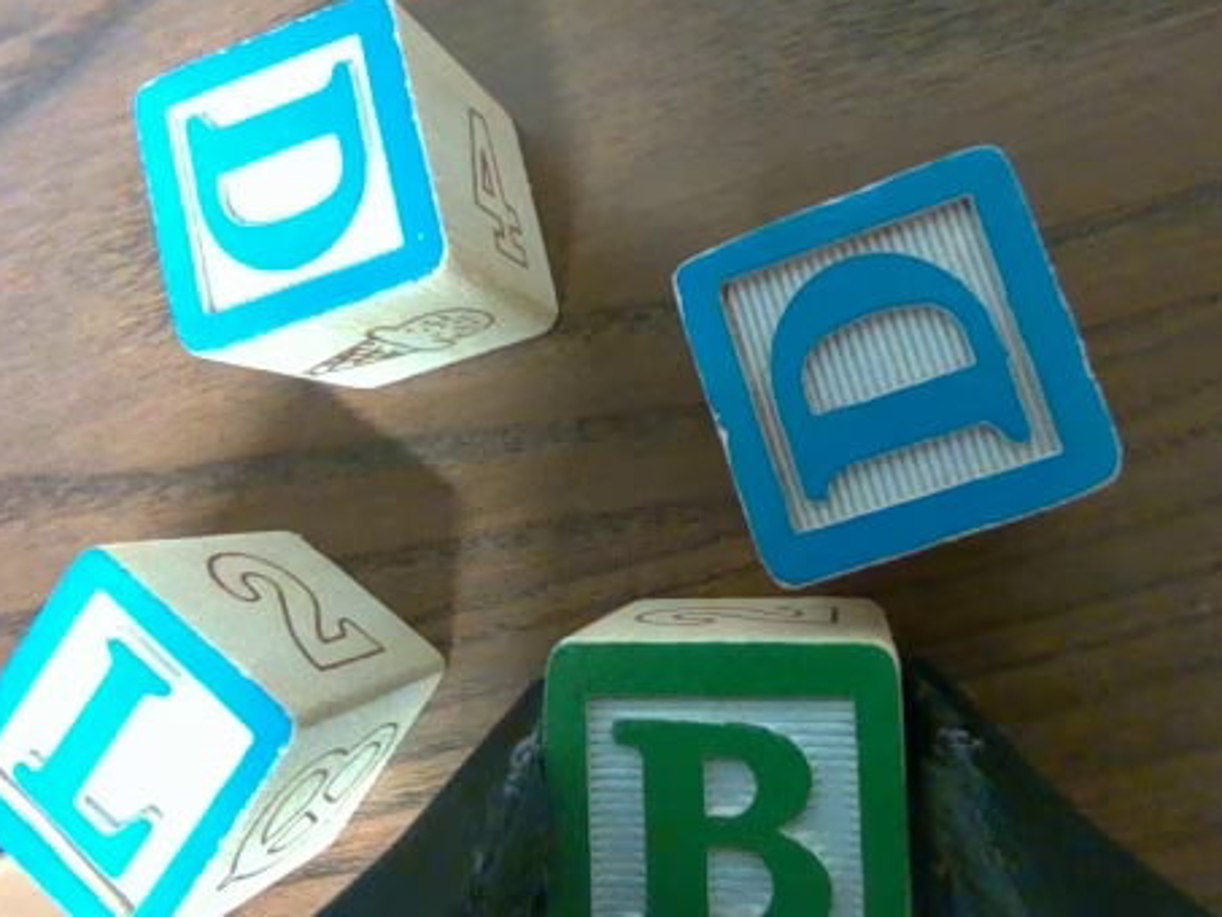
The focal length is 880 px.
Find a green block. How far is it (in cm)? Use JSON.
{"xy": [724, 699], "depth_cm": 7.4}
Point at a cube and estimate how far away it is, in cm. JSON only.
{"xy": [357, 273], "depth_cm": 8.3}
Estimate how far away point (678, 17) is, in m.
0.11
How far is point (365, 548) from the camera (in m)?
0.11
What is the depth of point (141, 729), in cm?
8.3
